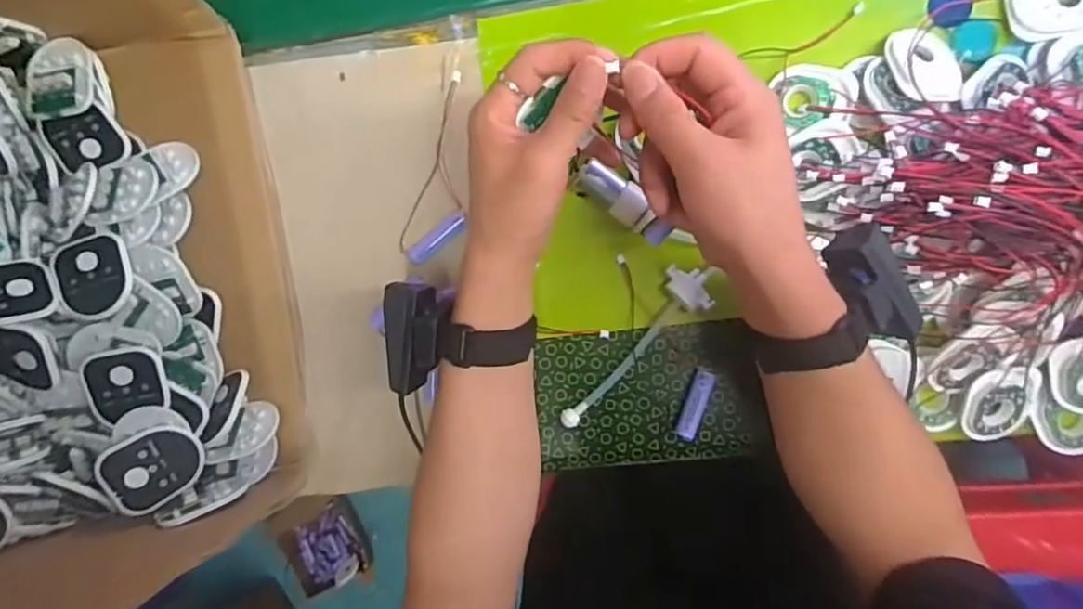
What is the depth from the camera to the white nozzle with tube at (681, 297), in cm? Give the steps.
Edges: (559, 417), (705, 288)
True size parallel to the image plane ≈ 13.9 cm
Size in the image = √((705 − 559)² + (417 − 288)²) = 195 px
Focal length ≈ 600 px
Distance = focal length × true size ÷ size in the image = 600 × 13.9 ÷ 195 = 42.8 cm
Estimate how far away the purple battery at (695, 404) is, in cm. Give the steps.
Edges: (708, 368), (681, 440)
True size parallel to the image plane ≈ 5.5 cm
Size in the image = √((708 − 681)² + (440 − 368)²) = 77 px
Distance = focal length × true size ÷ size in the image = 600 × 5.5 ÷ 77 = 42.9 cm
